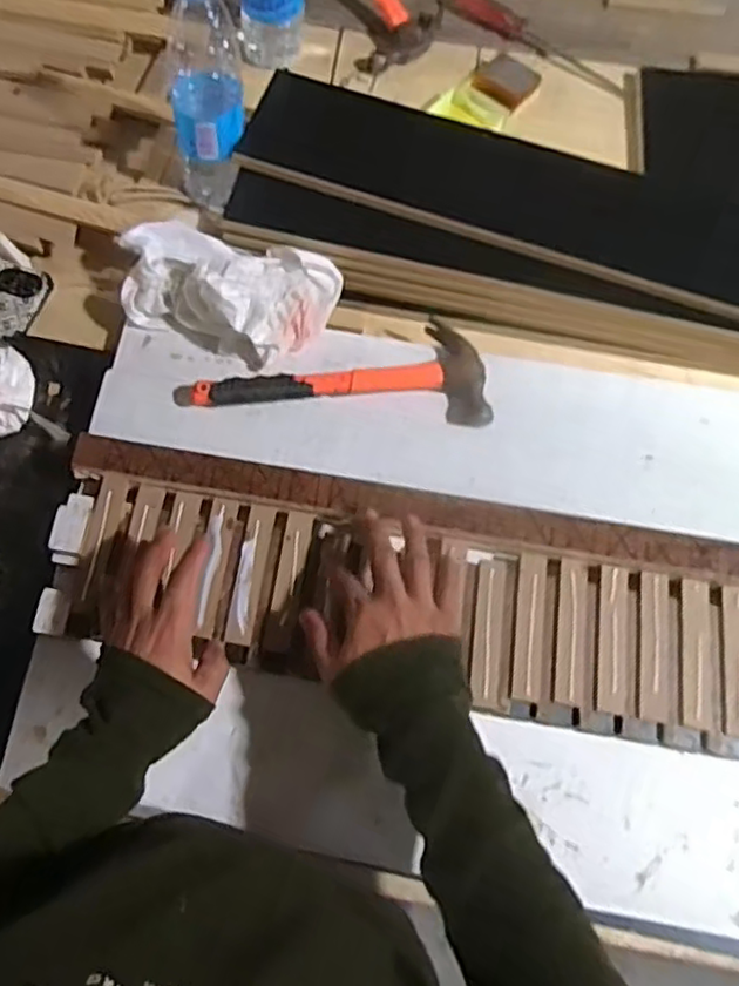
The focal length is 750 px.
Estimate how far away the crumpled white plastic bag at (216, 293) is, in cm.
65.8
